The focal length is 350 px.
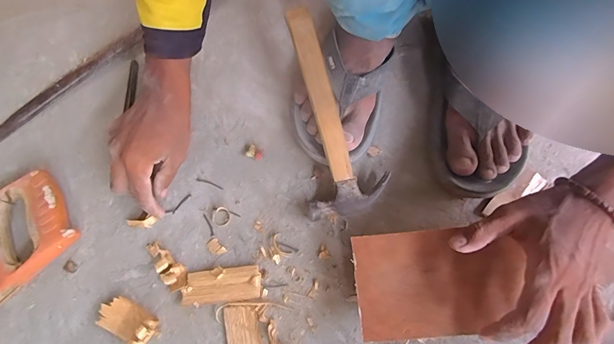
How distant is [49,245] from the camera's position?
0.386m

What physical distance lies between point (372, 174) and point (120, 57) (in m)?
0.389

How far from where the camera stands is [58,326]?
0.384m

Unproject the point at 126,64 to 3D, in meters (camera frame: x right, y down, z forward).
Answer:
(-0.257, -0.154, 0.493)

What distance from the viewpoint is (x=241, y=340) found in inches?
14.59

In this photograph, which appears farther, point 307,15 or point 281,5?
point 281,5

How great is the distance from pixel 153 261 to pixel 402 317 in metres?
0.280

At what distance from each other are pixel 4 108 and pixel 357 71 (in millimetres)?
485

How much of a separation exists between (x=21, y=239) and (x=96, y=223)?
88mm

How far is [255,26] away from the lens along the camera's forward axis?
517mm

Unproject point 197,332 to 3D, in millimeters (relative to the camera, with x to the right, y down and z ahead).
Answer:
(-118, 173, 381)

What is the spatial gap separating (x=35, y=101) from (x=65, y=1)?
0.610 feet

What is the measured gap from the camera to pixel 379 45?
0.422 metres

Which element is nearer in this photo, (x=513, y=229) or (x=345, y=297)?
(x=513, y=229)

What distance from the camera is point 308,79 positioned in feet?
1.344

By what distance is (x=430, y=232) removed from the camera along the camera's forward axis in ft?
1.208

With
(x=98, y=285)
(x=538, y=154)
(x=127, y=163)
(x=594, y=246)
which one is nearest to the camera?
(x=594, y=246)

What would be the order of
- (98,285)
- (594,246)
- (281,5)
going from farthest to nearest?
1. (281,5)
2. (98,285)
3. (594,246)

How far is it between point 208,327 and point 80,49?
44.2cm

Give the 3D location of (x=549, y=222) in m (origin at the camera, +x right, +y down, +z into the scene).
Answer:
(0.202, 0.042, 0.297)

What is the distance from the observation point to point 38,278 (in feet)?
1.302

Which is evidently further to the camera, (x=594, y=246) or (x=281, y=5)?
(x=281, y=5)

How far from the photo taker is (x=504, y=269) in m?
0.355
